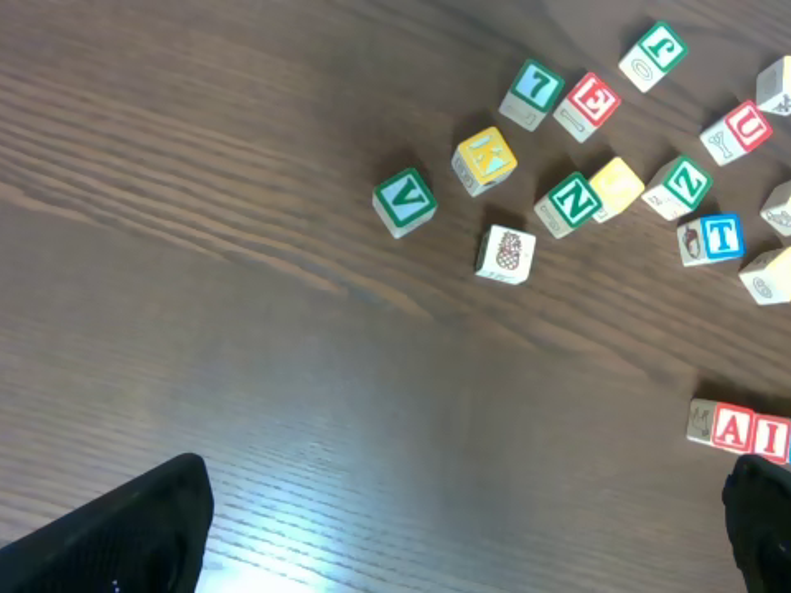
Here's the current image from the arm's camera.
Gripper needs to face the cube at pixel (483, 157). What's the shift across and up/down? In millimetres, please. Return JSON. Positive means right and up. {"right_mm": 13, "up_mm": 1}
How far ahead of the fingertips, in the direction they point, is the cube at pixel (483, 157)? In millimetres, please. Return JSON. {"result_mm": 281}
